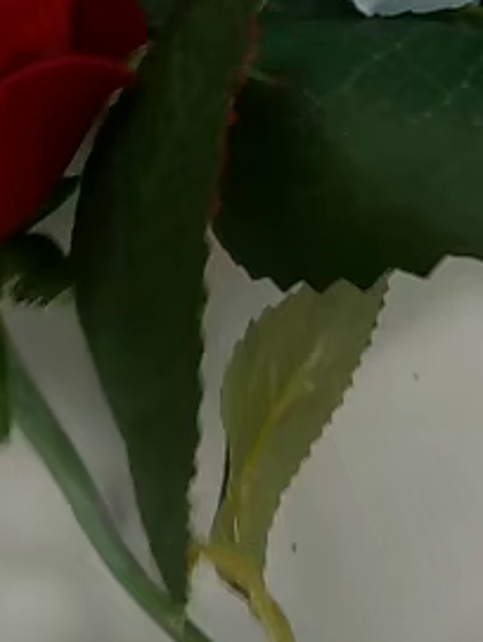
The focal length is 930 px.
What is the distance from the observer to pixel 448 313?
0.176 meters

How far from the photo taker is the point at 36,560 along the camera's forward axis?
0.149 meters

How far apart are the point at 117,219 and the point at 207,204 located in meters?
0.013

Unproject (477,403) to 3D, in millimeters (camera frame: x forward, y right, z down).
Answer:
(179, 43, 15)

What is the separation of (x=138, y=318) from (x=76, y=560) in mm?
75

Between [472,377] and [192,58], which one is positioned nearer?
[192,58]

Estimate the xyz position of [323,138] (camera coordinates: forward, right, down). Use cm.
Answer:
(11.5, 1.0, -2.3)

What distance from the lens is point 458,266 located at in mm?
176

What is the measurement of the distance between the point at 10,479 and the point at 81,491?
12 mm

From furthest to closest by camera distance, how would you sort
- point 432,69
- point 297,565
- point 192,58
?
point 297,565 > point 432,69 > point 192,58

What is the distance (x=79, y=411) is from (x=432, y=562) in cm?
7.4

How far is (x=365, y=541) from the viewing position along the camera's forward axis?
6.78 inches

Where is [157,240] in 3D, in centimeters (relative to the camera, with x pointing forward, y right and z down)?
(8.6, -0.8, -0.8)

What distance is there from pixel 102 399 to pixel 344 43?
0.068m

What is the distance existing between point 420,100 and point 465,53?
0.010 meters

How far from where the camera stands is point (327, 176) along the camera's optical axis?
116mm

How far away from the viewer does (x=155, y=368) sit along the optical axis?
0.293ft

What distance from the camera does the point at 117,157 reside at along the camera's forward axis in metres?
0.092

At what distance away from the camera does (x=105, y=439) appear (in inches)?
5.98

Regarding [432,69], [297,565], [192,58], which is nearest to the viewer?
[192,58]

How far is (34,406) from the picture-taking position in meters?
0.147
